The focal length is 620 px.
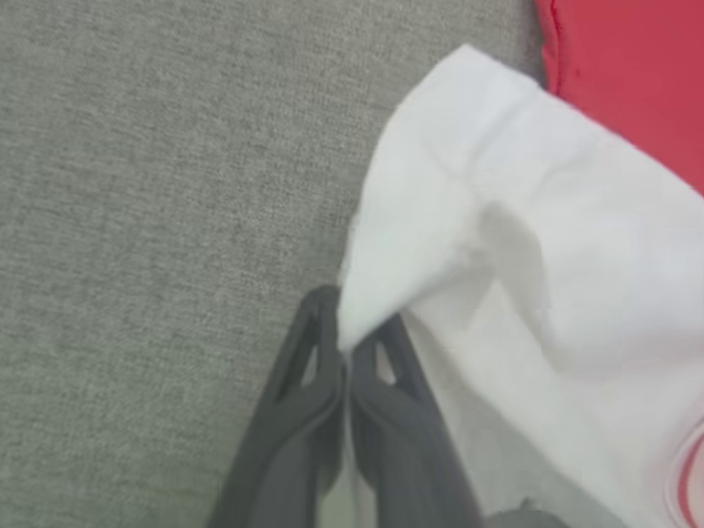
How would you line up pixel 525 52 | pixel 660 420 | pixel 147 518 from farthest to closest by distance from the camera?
pixel 525 52, pixel 660 420, pixel 147 518

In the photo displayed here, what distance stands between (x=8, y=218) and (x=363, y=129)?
0.09 meters

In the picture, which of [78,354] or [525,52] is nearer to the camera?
[78,354]

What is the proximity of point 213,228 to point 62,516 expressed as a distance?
6.9 cm

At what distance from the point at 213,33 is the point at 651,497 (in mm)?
162

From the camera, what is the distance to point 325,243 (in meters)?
0.15

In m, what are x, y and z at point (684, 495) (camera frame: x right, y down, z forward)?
(0.081, 0.057, 0.147)

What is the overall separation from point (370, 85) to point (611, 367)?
98 millimetres

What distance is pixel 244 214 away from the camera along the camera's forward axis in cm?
15.3

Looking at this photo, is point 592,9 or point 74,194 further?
point 592,9

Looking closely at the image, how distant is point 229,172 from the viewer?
0.16m

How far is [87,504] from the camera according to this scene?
129 mm

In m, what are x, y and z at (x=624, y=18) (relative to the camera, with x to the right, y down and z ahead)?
(0.093, -0.085, 0.207)

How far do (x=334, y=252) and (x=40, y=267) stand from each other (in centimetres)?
6.6

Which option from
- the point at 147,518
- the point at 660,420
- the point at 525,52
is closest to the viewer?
the point at 147,518

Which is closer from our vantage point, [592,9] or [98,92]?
[98,92]

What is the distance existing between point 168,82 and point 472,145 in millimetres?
80

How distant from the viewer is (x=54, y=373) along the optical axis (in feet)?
0.44

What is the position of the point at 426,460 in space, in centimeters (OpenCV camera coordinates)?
(0.8, 2.2, 7.1)

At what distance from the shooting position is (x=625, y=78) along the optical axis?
197 millimetres

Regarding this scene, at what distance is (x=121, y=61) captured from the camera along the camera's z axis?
161 mm

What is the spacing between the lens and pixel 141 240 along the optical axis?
14.6 centimetres

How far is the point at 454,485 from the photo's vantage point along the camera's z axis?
0.221ft
